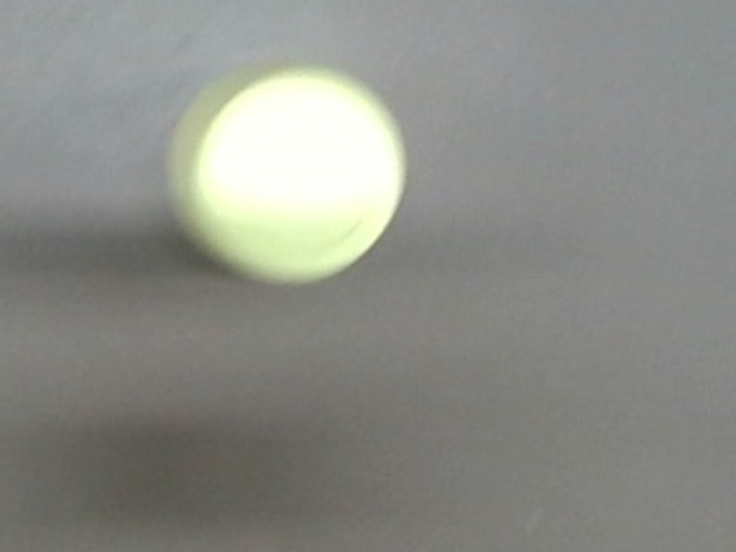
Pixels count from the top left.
Is the surface at (412, 139) at less than 20 centimetres from the camera?
Answer: no
Roughly how far is the surface at (164, 108) from the surface at (663, 537) in the actual scene? Measure in cm. Just the number.
Answer: 25.1
How far is it from the surface at (412, 139) over to the surface at (494, 302)? Measure in cm. Just the number.
Answer: 6.8
From where this photo was taken, how far away is the surface at (458, 93)? Measure in cm. Just the number.
Answer: 36.1
is the surface at (164, 108) closer than 20 centimetres to the camera
Answer: no
depth of the surface at (494, 428)
Measure in cm. Just the number.
Answer: 38.1
